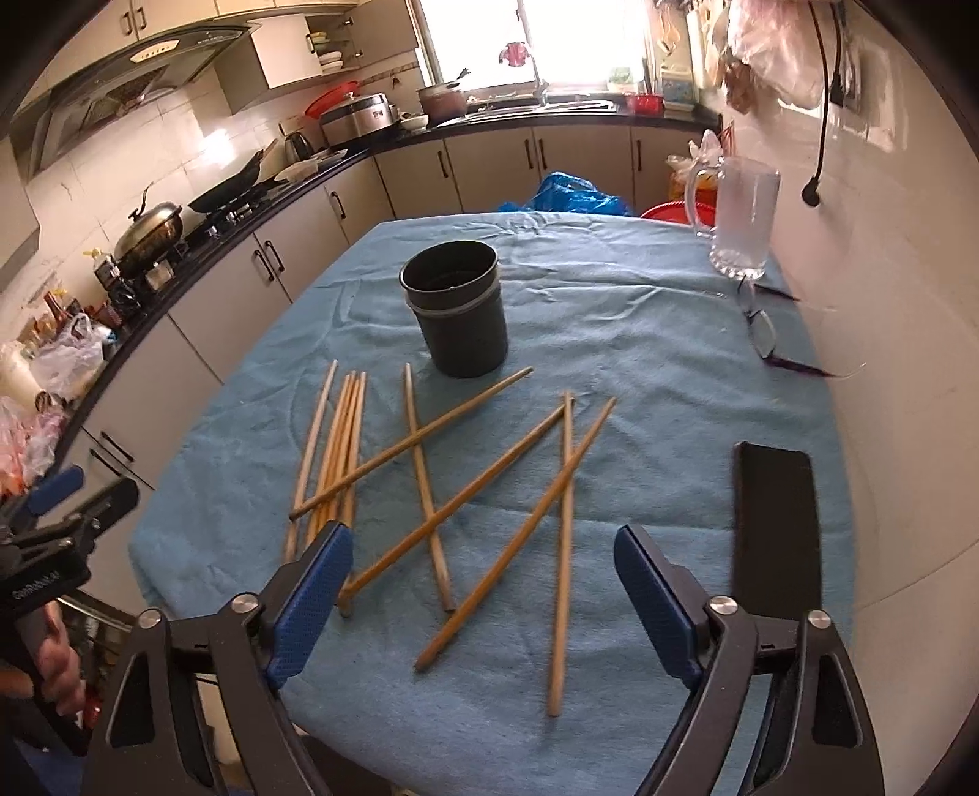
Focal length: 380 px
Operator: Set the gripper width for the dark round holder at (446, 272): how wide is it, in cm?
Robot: The dark round holder at (446, 272) is roughly 7.1 centimeters across.
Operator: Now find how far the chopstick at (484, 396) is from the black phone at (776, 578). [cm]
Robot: The distance separating the black phone at (776, 578) and the chopstick at (484, 396) is roughly 26.7 centimeters.
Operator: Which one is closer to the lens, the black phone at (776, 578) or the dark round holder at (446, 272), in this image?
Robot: In the comparison between the black phone at (776, 578) and the dark round holder at (446, 272), the closer to the camera is the black phone.
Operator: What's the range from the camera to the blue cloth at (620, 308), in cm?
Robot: Looking through the camera, the blue cloth at (620, 308) is about 36.6 centimeters away.
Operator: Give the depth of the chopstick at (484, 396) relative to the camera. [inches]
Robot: The camera is separated from the chopstick at (484, 396) by 12.3 inches.
